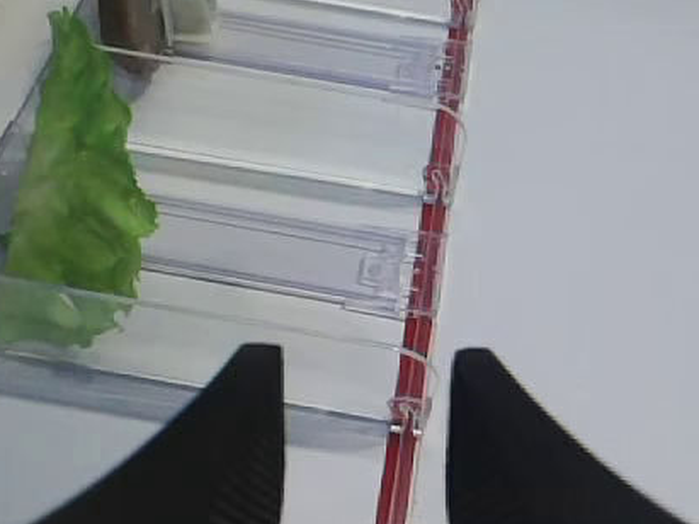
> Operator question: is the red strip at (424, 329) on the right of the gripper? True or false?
true
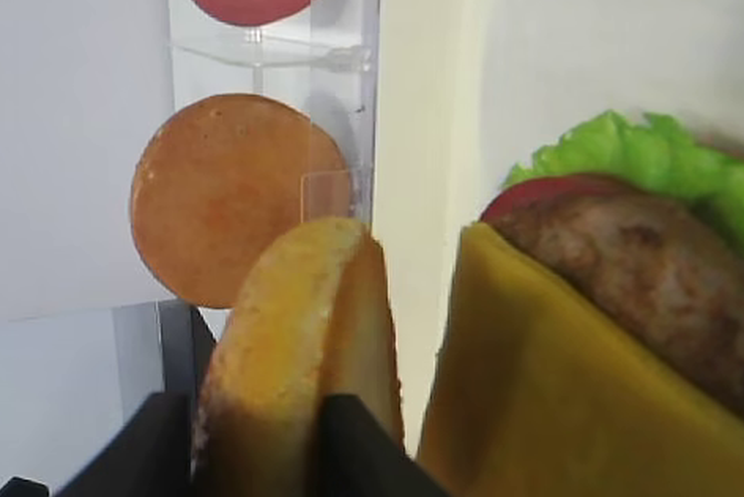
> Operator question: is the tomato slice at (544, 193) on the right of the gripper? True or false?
true
